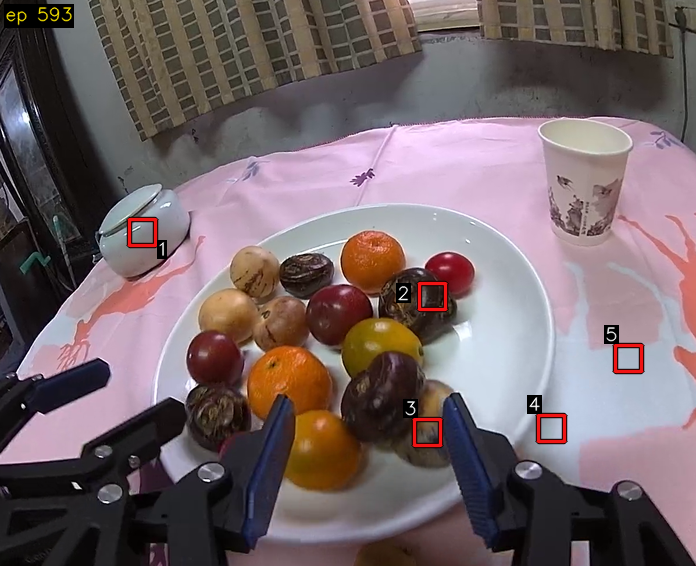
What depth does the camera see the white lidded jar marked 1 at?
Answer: 0.395 m
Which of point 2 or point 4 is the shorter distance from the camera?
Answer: Point 4
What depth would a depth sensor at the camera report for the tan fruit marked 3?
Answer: 0.135 m
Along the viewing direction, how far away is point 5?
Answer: 0.152 m
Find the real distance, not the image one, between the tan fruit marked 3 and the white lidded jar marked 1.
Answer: 0.411 m
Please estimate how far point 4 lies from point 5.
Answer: 0.064 m
